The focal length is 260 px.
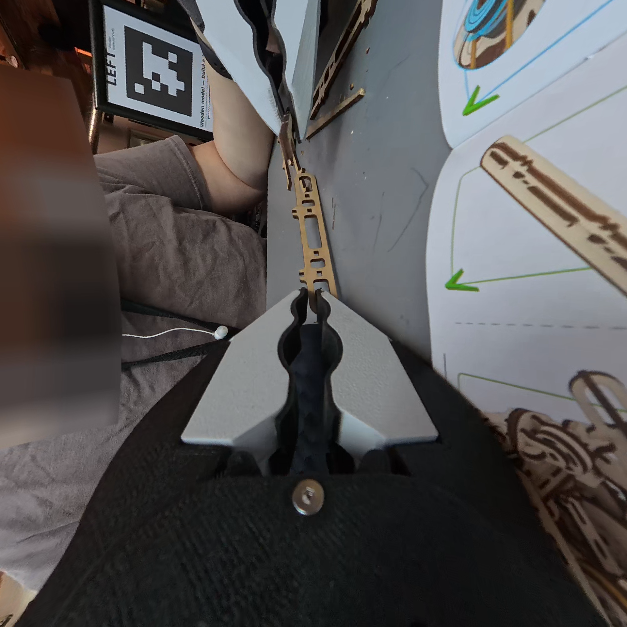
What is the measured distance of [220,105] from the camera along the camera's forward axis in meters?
0.31

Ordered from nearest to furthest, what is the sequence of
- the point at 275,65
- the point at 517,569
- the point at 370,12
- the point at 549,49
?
the point at 517,569
the point at 549,49
the point at 370,12
the point at 275,65

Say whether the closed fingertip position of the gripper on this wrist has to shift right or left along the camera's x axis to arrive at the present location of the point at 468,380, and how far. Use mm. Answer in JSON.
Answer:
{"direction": "right", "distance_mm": 46}

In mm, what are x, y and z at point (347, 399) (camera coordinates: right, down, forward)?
(10, 24, 73)

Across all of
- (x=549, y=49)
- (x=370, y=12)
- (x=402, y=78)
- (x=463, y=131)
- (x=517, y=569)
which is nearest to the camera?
(x=517, y=569)

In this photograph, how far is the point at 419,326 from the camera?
10.2 cm

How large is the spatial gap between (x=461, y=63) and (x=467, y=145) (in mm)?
25

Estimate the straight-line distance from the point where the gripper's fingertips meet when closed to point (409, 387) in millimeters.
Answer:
88

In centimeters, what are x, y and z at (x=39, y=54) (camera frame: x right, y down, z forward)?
(-417.1, -393.8, 400.2)

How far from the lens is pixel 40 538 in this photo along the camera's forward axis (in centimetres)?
23.9

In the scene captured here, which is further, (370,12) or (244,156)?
(244,156)

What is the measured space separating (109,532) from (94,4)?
3.446 feet

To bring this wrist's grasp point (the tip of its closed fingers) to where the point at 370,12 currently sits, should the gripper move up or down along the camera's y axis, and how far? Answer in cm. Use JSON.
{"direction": "up", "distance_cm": 15.0}

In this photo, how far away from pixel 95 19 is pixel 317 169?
2.861ft

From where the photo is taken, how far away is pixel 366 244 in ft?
0.45

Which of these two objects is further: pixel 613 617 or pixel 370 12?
pixel 370 12

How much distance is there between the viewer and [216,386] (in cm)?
7.8

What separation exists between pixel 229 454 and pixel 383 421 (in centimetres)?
3.9

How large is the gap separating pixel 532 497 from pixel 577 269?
0.05 m

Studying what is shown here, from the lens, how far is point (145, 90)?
2.248ft

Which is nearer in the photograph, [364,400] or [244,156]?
[364,400]

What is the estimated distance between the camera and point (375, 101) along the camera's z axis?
138 mm

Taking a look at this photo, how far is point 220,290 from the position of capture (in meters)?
0.33

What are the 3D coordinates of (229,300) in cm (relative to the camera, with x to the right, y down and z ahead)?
(-10.6, -1.6, 33.0)

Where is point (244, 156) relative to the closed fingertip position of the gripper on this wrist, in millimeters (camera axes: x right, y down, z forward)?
(-92, -200, 205)

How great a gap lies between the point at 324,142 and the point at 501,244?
17.6cm

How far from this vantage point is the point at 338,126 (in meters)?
0.18
